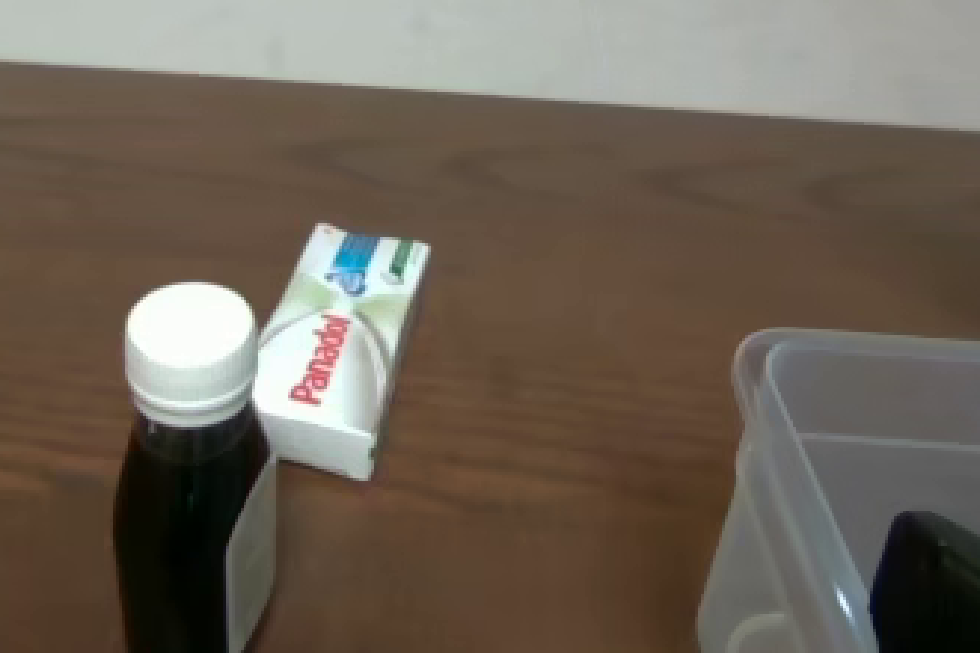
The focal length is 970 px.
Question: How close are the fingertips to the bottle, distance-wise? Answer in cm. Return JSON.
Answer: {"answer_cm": 13.9}

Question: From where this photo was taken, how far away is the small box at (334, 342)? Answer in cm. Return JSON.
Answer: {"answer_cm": 34.7}

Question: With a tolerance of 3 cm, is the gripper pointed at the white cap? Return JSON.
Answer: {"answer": false}

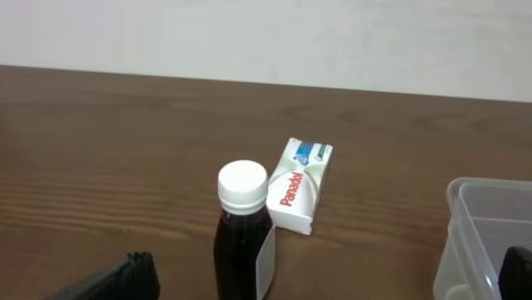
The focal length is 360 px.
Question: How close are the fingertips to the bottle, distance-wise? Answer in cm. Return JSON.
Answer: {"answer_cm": 14.0}

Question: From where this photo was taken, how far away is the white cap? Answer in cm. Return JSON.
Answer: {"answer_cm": 21.8}

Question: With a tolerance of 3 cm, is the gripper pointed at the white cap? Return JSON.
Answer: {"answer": false}

